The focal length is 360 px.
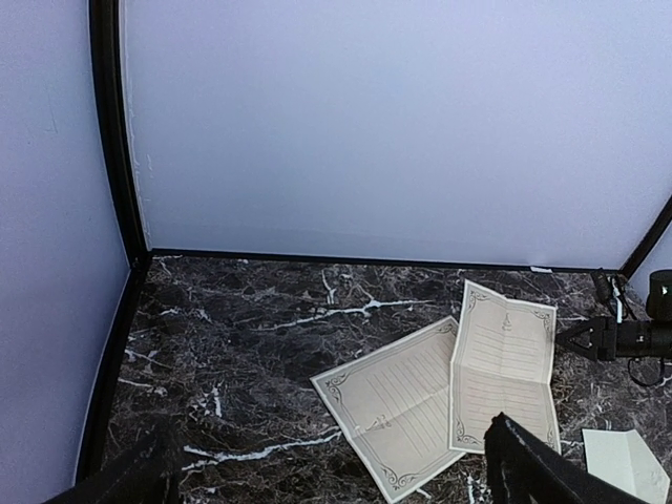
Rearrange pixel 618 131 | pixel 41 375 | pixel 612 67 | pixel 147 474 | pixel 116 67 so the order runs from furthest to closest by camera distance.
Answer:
pixel 618 131 > pixel 612 67 > pixel 116 67 > pixel 41 375 > pixel 147 474

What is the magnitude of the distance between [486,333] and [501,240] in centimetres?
24.0

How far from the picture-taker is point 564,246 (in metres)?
0.690

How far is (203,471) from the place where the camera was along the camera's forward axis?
32.1 centimetres

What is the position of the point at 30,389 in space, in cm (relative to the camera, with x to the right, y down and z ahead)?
(-28.9, 13.2, 25.1)

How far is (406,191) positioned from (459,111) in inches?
6.01

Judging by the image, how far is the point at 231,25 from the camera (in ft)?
1.219

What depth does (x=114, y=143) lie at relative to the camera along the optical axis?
1.385ft

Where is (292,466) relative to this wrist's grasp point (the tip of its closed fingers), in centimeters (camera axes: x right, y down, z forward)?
(-4.0, 17.8, 25.3)

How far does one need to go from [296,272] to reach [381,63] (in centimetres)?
33.6

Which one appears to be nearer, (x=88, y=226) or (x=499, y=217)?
(x=88, y=226)

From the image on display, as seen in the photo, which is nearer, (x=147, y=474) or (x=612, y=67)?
(x=147, y=474)

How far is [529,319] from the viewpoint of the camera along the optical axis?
0.510 meters

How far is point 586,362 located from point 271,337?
1.783 feet

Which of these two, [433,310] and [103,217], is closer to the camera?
[103,217]

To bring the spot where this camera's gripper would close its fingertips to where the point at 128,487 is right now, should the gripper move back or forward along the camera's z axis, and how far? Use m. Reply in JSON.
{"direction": "back", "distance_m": 0.028}

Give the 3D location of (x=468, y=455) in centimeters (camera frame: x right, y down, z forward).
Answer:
(17.6, 25.0, 37.6)

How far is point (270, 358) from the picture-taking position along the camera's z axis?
1.468ft

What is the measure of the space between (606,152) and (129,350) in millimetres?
871

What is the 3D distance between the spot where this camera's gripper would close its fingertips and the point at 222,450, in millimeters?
322

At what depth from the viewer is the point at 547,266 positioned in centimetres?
72.5

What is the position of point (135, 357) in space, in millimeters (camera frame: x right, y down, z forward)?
(-246, 134, 408)

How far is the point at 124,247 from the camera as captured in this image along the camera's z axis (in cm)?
53.7

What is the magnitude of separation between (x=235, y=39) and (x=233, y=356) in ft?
1.315

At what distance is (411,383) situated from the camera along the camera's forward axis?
44.3 centimetres

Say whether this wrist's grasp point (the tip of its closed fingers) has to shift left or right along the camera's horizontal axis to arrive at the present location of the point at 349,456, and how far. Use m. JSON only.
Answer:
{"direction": "right", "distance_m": 0.022}

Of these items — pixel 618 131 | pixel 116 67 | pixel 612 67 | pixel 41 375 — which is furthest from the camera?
pixel 618 131
